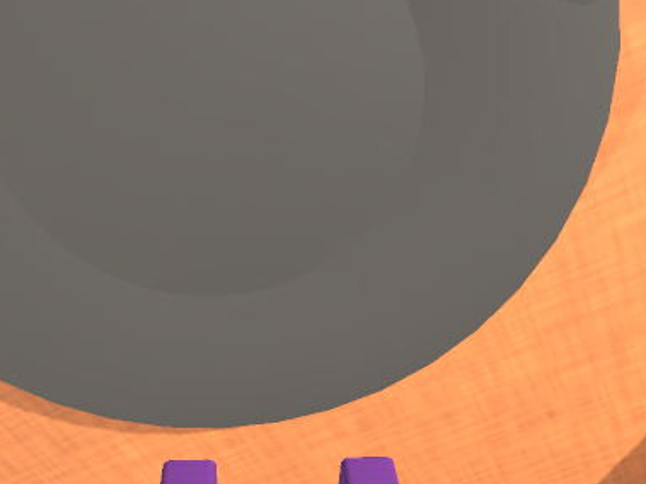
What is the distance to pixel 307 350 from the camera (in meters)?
0.196

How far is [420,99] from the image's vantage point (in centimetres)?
16.7

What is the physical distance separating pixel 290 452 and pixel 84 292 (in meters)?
0.099

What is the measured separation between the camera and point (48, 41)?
0.485ft

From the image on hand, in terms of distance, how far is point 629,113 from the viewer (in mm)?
180

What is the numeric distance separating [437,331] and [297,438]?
72mm

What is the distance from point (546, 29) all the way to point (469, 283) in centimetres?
7.1

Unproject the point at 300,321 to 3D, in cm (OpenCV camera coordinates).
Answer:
(-0.7, 2.4, 19.4)

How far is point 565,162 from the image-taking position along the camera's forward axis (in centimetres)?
16.9

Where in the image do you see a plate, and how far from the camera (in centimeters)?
[190, 133], 16.4 centimeters

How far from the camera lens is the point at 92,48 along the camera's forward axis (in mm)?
150

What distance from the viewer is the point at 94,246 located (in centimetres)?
17.8

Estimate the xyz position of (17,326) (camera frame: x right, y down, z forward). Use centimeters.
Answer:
(-8.8, 2.4, 17.9)

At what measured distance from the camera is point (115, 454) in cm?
22.6
